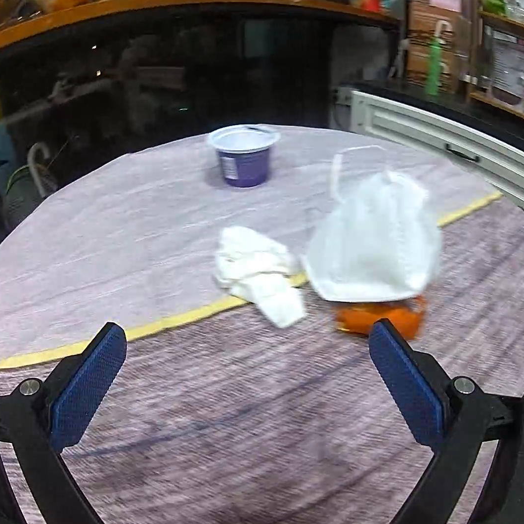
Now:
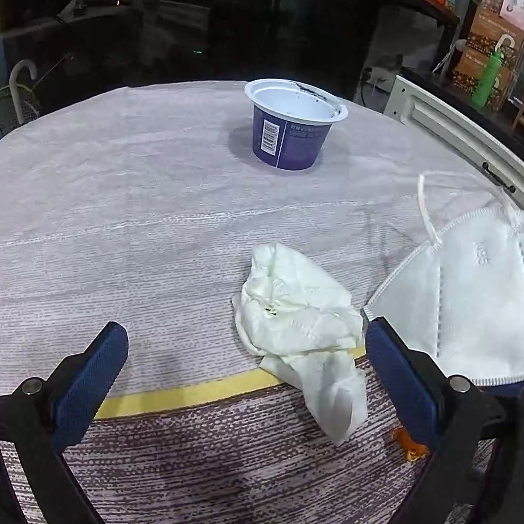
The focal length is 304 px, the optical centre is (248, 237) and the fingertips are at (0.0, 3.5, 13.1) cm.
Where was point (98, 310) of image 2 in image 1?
[132, 283]
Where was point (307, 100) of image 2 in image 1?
[252, 136]
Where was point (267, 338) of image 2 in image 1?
[232, 275]
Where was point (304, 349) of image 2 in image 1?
[250, 274]
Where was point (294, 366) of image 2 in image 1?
[249, 288]
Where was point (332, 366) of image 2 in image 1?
[272, 285]
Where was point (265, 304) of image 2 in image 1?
[226, 256]
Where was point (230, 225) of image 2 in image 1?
[210, 226]
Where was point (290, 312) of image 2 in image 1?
[242, 257]
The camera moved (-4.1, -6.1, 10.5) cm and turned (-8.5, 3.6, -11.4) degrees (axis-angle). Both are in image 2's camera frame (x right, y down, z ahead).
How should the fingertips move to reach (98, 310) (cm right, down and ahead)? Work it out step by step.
Same point in image 1: (132, 283)
Lens distortion: noticeable, but triangulation still works here
Corrected for the turn = (132, 283) rotated by (8.5, -3.6, 11.4) degrees = (108, 212)
Shift in y = 212 - 310 = -98 px
Pixels from centre = 212 - 237 = -25 px
Depth = (focal length · move down - pixels from centre · move ahead) / shift = (304 · (-6.1) - (-25) · 10.5) / (-98) = (-1854.4 - (-262.5)) / (-98) = -1591.9 / (-98) = 16.2 cm
Right of the camera ≈ -9.0 cm
Down from the camera ≈ 4.4 cm
From the fingertips = (right, down, depth) - fingertips = (-9.0, 4.4, 16.2) - (0.0, 3.5, 13.1) = (-9.0, 0.9, 3.1) cm
Would closing now pinch that exact spot? no
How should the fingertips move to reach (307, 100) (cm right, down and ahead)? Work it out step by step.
Same point in image 1: (252, 136)
Lens distortion: too large to triangulate
Depth ≈ 26.7 cm
Right of the camera ≈ 5.7 cm
Down from the camera ≈ -13.1 cm
From the fingertips = (right, down, depth) - fingertips = (5.7, -13.1, 26.7) - (0.0, 3.5, 13.1) = (5.7, -16.6, 13.6) cm
Would closing now pinch that exact spot? no
